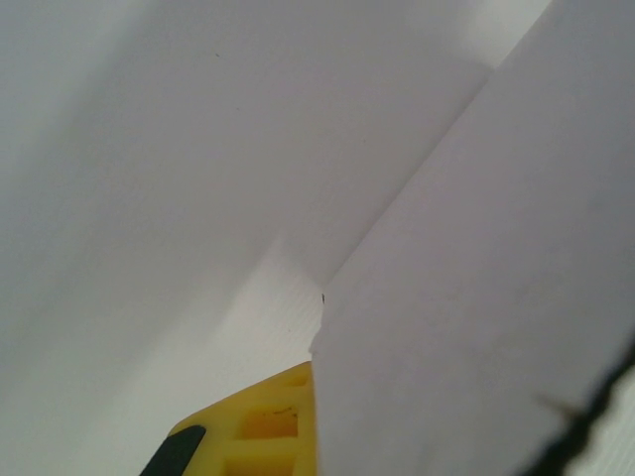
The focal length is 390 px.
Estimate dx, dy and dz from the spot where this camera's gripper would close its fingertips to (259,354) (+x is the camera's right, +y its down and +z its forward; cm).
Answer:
(-3.0, 2.5, 10.4)

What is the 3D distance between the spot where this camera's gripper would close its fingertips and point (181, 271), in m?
0.13

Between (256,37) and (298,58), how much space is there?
2.4 centimetres

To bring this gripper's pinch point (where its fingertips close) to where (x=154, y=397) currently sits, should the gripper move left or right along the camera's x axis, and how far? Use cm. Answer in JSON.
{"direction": "left", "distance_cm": 8.3}

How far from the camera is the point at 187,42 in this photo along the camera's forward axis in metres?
0.20

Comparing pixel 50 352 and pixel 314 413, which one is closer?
pixel 314 413

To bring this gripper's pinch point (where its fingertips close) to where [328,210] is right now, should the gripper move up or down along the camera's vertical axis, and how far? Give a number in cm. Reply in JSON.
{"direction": "up", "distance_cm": 4.9}

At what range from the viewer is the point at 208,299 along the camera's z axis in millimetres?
198

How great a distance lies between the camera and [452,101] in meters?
0.20

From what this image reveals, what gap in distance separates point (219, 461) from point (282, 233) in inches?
5.79

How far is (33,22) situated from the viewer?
0.654 ft

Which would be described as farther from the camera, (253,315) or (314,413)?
(253,315)

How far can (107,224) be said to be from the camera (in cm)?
19.7

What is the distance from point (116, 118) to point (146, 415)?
152mm

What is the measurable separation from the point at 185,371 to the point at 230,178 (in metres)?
0.10

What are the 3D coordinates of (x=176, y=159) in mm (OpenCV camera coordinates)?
(-71, -40, 199)

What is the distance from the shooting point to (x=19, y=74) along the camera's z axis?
0.20 meters

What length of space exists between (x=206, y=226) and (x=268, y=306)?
0.05 meters

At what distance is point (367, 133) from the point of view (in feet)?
0.66

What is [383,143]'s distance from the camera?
202 millimetres

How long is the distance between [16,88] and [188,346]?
15.9 cm

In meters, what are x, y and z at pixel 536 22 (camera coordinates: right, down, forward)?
(0.113, -0.109, 0.195)

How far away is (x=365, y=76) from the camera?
0.667 feet

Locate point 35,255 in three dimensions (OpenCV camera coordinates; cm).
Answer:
(-14.2, 0.9, 19.6)

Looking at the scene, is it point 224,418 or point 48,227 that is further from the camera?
point 48,227
